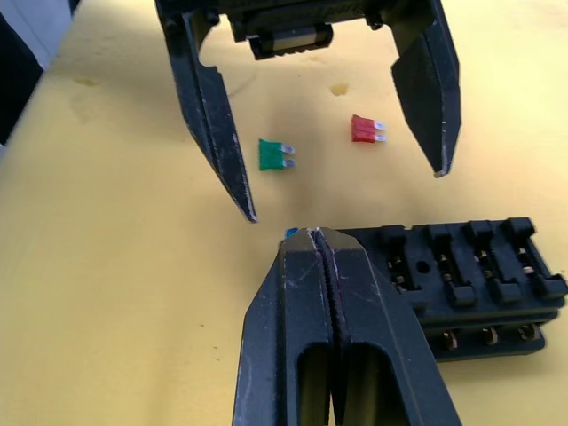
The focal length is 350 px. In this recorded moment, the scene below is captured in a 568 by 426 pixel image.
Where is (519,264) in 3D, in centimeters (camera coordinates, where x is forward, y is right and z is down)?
(13.4, 9.2, 2.0)

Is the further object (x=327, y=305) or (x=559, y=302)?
(x=559, y=302)

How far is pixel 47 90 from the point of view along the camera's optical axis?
0.22 meters

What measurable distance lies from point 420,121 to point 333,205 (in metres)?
0.06

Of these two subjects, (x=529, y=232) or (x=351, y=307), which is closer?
(x=351, y=307)

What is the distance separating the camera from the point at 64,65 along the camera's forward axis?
0.23 m

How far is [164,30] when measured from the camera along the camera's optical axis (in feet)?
0.40

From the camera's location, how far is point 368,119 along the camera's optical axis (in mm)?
212

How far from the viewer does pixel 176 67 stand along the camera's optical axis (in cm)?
12.2

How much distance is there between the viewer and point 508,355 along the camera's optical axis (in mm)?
135

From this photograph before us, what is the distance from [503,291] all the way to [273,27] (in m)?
0.13

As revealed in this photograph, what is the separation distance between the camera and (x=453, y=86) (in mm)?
128

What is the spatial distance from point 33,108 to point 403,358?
245 millimetres

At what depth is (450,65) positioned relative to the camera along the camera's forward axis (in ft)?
0.42

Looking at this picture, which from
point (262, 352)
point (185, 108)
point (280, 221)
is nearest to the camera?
point (262, 352)

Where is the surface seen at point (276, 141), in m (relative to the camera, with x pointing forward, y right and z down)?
(0.200, -0.004, -0.040)

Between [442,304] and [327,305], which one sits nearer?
[327,305]

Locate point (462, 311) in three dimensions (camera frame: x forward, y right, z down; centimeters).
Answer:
(12.3, 6.4, 3.5)

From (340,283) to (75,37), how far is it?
0.29 metres

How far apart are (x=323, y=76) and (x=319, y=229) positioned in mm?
173

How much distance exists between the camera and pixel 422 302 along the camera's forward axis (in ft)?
0.40

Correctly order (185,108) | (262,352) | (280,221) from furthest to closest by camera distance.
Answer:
(280,221) > (185,108) > (262,352)
